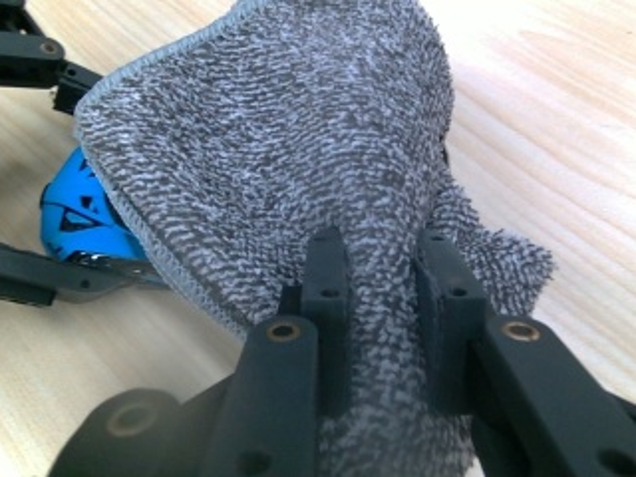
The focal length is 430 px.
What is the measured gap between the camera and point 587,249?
0.517 feet

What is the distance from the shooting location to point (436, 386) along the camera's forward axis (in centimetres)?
7.3

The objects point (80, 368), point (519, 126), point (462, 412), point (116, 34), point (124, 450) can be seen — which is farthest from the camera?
point (116, 34)

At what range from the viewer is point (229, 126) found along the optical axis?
0.108m

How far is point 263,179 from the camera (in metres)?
0.103

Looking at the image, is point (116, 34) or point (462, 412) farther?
point (116, 34)

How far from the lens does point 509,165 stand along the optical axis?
0.175 metres

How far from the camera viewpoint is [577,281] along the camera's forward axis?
0.153m

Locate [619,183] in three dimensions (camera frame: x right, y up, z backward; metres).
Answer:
(0.121, 0.022, -0.167)

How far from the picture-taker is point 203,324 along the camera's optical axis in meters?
0.160

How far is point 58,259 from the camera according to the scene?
0.504ft

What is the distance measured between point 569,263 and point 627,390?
4.6 centimetres

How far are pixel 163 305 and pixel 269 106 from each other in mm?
90

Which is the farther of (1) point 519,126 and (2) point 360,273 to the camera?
(1) point 519,126

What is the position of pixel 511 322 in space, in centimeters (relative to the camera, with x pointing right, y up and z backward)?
(3.1, -1.4, -6.8)

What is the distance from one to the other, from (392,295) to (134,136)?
0.221 feet

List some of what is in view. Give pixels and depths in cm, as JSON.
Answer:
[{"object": "folded grey cloth", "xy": [285, 158], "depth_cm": 10.6}]

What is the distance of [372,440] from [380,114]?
0.248ft
